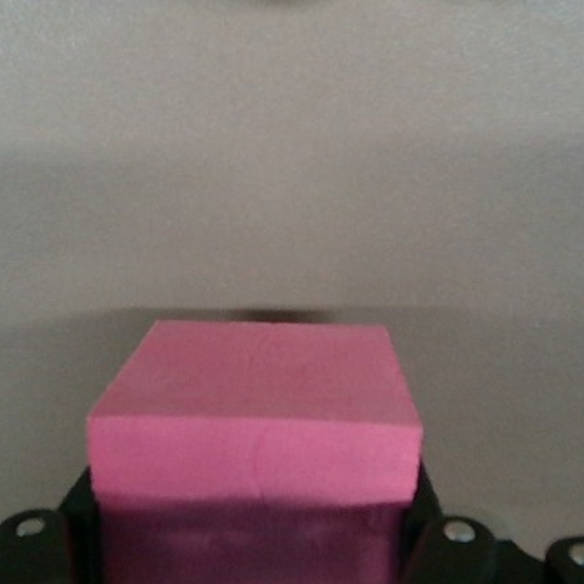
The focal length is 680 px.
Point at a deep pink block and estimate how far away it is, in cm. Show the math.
Location: (254, 446)
Endpoints: (93, 482), (415, 482)
Span in the image = 415 - 93 = 322 px
True span ≈ 5.9 cm
Distance from the camera = focal length × true span / span in the image = 680 × 5.9 / 322 = 12.5 cm
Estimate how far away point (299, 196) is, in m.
0.198
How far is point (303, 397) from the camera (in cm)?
13.0
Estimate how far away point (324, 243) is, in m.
0.201
